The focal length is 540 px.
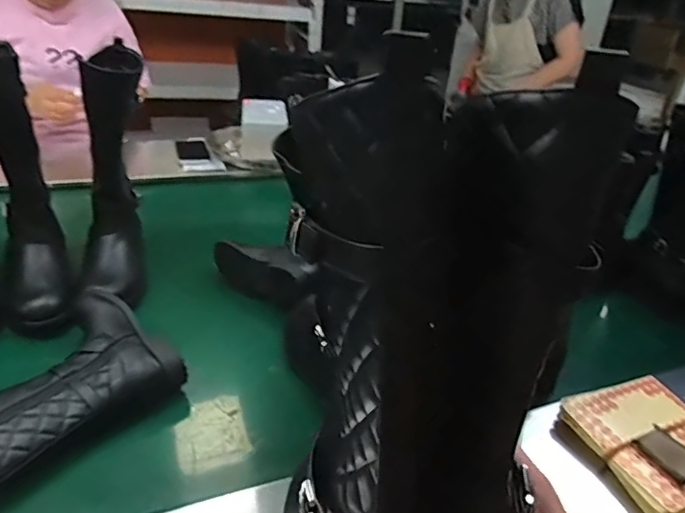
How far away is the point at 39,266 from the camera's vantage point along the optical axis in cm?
80.7

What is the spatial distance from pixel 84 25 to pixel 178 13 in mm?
855

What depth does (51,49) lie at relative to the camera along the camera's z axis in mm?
1444

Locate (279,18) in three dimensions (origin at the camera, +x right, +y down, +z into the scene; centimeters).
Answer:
(-28.8, -110.1, 252.4)

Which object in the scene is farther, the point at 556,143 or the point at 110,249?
the point at 110,249

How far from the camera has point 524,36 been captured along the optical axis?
1840 mm

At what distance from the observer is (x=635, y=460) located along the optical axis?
0.59 metres

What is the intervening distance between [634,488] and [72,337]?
0.73m

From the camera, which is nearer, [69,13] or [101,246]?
[101,246]

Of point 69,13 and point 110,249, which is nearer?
point 110,249

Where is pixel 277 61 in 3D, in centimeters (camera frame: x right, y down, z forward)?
(-22.2, -67.9, 190.1)

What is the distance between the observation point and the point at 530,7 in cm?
178.8

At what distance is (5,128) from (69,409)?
16.44 inches

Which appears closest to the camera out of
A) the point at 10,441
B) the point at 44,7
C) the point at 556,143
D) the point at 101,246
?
the point at 556,143

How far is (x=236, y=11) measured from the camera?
229.7cm

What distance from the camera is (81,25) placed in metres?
1.46

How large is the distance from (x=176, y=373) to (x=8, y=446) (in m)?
0.18

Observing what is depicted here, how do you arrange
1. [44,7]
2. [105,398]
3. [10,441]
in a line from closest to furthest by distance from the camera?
1. [10,441]
2. [105,398]
3. [44,7]

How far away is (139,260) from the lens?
901 mm

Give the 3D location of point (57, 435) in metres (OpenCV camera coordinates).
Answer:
(-0.300, 0.189, 0.591)

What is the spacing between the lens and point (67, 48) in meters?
1.46

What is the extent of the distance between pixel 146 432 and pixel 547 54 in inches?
69.94

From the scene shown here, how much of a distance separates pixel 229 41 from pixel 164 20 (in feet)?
0.90
